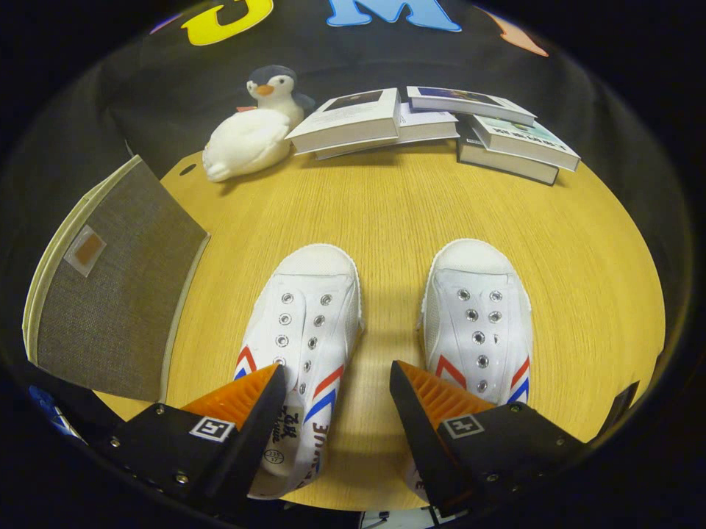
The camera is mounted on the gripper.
estimated depth of the wooden table at (390, 206):
276 mm
Euclidean distance the wooden table at (390, 206) to the point at (316, 97):
509 mm
the point at (385, 325) camera distance:
196 mm
